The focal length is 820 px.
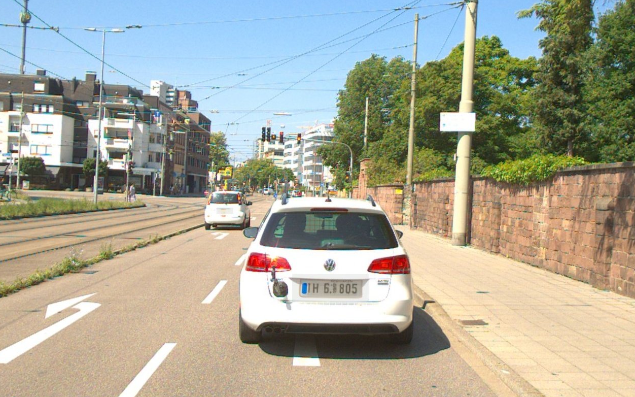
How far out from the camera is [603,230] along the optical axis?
13.5m

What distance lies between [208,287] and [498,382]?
6.91 meters

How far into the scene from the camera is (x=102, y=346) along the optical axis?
8.02m

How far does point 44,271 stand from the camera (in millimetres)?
13879

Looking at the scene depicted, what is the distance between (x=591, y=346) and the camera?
26.1 feet

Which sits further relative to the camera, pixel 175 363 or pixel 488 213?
pixel 488 213

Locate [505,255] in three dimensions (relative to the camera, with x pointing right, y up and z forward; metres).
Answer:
(4.36, -1.24, 18.94)

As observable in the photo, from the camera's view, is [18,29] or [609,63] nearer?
[18,29]

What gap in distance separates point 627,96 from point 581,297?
50059 millimetres

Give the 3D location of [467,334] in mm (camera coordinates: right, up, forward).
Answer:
(1601, -1373, 8708)

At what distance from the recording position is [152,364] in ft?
23.5

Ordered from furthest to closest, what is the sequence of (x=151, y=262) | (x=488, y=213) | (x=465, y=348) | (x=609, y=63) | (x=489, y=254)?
(x=609, y=63)
(x=488, y=213)
(x=489, y=254)
(x=151, y=262)
(x=465, y=348)

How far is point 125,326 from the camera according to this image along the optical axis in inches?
357

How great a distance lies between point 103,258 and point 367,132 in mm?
60416

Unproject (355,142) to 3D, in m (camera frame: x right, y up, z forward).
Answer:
(3.46, 4.88, 74.72)

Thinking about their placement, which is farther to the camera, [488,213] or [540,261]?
[488,213]

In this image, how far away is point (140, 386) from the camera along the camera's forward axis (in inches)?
247

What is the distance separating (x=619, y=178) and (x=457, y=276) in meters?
3.08

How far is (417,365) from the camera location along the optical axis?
7211 millimetres

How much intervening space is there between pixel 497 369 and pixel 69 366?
372 centimetres

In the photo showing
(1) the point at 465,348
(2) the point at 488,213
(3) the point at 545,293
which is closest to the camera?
(1) the point at 465,348

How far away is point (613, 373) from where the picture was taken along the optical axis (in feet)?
22.4

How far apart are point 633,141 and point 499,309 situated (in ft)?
150
